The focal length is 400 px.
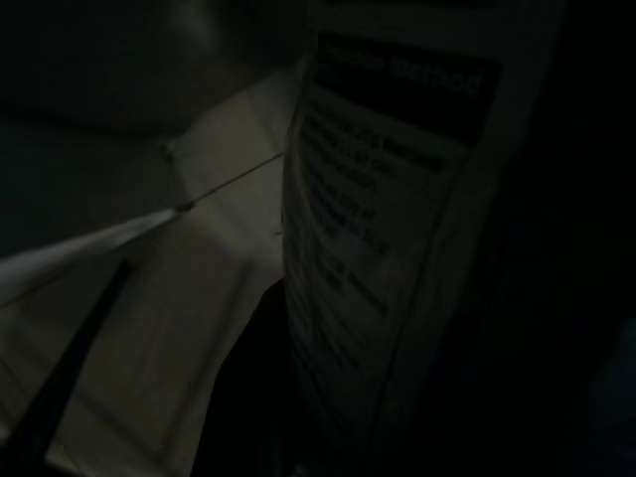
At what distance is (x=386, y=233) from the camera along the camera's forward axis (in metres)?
0.067

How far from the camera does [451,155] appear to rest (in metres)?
0.058

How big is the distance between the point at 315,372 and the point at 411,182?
3.5cm

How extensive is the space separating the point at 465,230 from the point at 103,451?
3.192ft

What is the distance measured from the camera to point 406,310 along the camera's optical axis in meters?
0.065

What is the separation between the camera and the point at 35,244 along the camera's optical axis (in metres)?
0.294

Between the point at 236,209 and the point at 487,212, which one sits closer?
the point at 487,212

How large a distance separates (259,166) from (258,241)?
0.137m

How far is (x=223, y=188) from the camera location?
722mm

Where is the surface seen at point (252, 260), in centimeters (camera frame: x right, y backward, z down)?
(-12.1, -73.7, 4.0)

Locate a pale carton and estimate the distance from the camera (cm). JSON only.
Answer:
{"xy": [397, 228], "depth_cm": 6.5}

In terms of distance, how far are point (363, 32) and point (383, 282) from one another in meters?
0.042

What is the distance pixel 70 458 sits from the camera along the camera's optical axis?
2.634 feet

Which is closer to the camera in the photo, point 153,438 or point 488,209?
point 488,209

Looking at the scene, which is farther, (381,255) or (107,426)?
(107,426)

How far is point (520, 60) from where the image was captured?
5.0 centimetres

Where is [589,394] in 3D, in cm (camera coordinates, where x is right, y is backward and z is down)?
(3.7, -5.4, 2.1)

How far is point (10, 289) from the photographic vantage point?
783 millimetres
